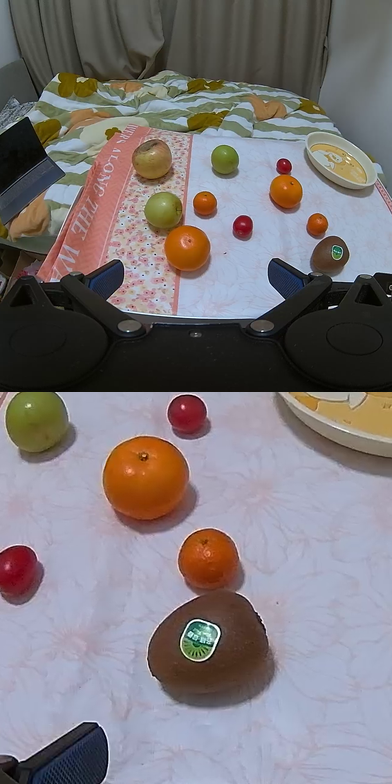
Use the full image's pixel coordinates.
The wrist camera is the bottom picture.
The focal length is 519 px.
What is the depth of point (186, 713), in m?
0.275
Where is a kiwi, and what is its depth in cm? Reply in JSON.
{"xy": [210, 651], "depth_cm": 25.3}
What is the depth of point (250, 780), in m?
0.255
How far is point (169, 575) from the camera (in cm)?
32.3
